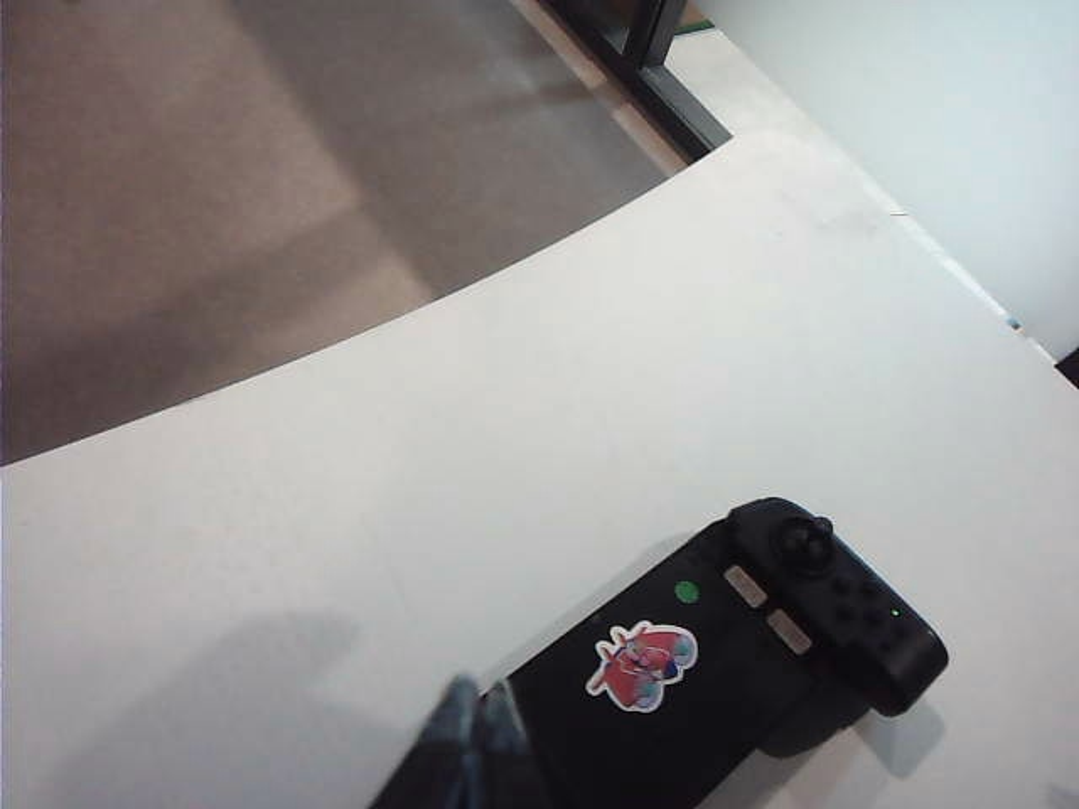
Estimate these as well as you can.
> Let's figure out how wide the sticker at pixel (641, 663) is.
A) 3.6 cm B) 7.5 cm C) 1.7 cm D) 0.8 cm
A)
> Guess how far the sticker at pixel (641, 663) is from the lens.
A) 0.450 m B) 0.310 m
B)
